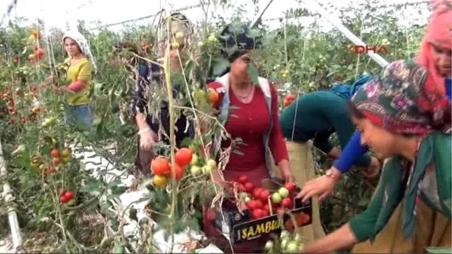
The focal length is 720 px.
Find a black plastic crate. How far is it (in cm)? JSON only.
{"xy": [264, 225], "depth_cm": 312.7}
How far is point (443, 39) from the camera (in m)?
3.131
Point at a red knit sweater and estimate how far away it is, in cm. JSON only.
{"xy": [252, 130], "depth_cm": 383.7}
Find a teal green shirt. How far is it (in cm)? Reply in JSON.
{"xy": [320, 121], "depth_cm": 397.7}
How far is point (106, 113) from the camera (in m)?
3.842
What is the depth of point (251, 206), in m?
3.175
